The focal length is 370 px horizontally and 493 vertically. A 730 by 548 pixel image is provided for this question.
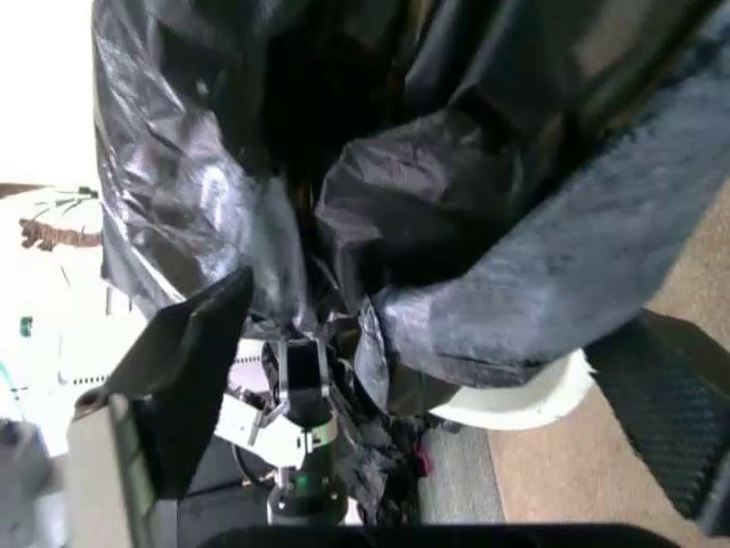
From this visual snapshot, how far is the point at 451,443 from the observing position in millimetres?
919

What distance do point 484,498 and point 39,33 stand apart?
0.96m

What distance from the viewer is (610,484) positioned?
55.2cm

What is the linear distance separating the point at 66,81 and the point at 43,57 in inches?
1.33

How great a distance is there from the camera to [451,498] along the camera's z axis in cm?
91.7

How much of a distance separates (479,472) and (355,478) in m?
0.37

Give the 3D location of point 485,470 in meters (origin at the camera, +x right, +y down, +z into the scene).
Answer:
(0.274, 0.322, 0.804)

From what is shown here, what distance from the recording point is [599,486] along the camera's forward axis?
56.9 cm

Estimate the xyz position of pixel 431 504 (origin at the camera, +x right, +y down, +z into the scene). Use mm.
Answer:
(192, 463, 990)

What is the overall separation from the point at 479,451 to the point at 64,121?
903 millimetres

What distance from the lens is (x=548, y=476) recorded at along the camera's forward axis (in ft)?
2.16

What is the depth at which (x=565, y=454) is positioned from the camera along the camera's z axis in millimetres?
626

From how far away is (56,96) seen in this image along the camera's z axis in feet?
1.71

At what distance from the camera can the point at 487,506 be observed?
31.46 inches

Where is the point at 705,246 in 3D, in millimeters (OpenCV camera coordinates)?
(430, -27, 452)

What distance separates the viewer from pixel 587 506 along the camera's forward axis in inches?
23.08
